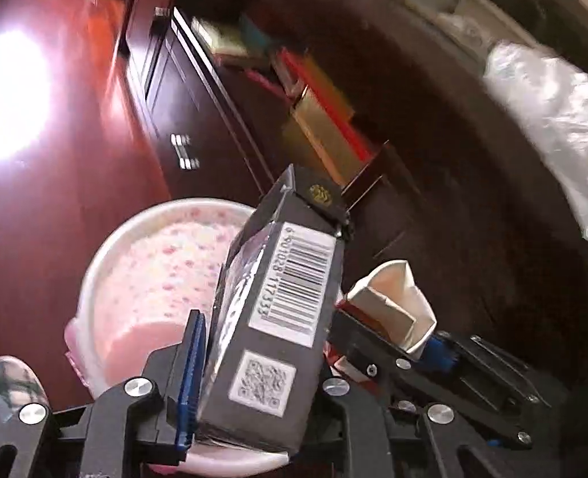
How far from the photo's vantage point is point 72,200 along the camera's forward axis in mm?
669

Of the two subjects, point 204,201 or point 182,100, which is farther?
point 182,100

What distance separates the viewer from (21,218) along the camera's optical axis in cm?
57.7

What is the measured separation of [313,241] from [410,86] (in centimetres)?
23.4

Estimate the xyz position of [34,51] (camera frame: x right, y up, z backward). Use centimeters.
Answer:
(-87.8, 67.0, -84.2)

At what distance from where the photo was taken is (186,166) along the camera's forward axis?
63.8cm

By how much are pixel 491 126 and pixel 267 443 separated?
25.2 centimetres

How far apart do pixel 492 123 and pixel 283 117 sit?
0.397 metres

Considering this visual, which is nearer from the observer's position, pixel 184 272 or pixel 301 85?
pixel 184 272

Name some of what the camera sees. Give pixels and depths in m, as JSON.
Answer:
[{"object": "dark carton", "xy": [275, 318], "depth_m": 0.079}, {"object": "pink waste bin", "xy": [150, 273], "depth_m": 0.331}, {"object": "dark cabinet", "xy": [178, 90], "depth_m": 0.643}, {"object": "red wooden floor", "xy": [41, 27], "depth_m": 0.923}]

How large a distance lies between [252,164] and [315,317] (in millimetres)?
420

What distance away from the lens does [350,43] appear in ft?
0.997

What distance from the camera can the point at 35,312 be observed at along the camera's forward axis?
1.661 ft

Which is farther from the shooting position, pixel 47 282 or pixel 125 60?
pixel 125 60

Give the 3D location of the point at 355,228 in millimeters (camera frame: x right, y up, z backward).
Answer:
(61, 10, -347)

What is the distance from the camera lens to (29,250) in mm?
556

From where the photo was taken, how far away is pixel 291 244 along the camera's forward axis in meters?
0.095

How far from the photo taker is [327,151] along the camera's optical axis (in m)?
0.548
